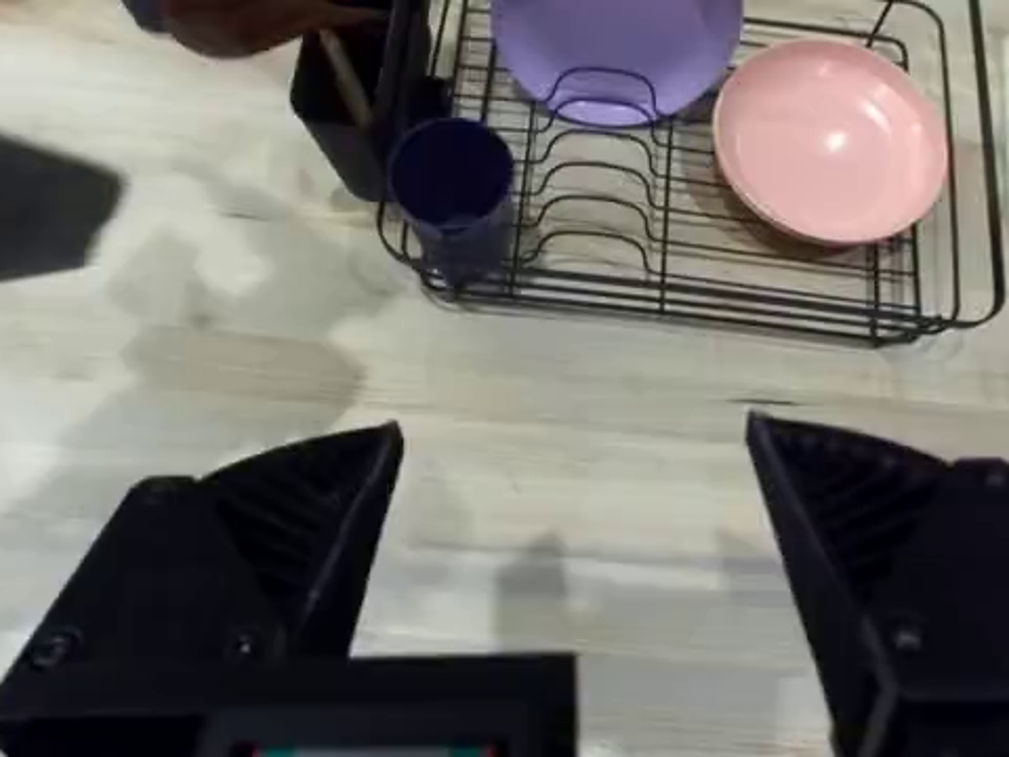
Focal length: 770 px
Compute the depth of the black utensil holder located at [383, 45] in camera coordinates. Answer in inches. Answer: 19.8 inches
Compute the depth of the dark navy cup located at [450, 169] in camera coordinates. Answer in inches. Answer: 19.6 inches
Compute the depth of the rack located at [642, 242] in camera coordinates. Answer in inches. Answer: 22.9 inches
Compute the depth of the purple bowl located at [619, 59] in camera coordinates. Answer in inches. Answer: 22.5 inches
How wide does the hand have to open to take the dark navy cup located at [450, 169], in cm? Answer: 7.6 centimeters
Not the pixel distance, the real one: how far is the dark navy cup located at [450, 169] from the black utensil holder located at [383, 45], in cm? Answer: 9.5 centimeters
